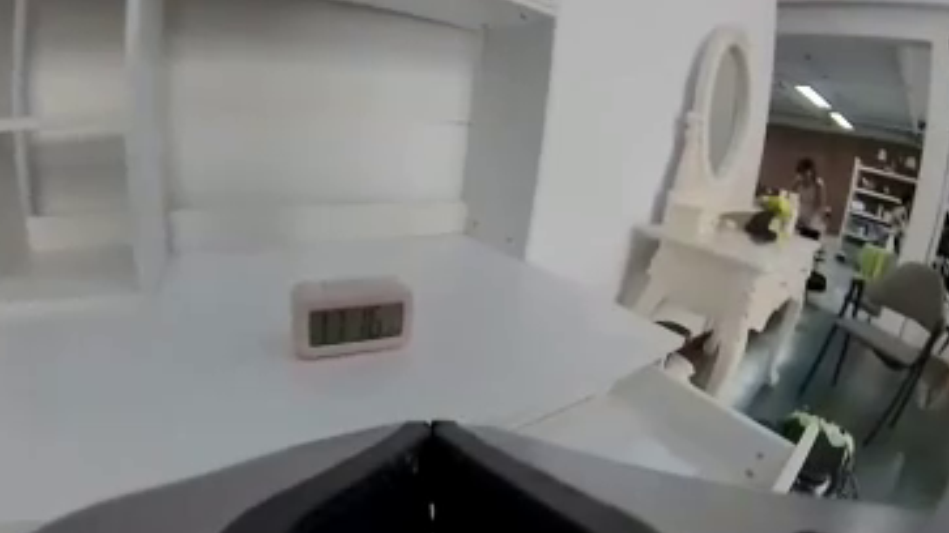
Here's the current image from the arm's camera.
the small clock seen at column 335, row 314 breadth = 3 inches
the small clock seen at column 335, row 314 max extent = 5 inches
the small clock seen at column 335, row 314 depth from viewpoint = 16 inches
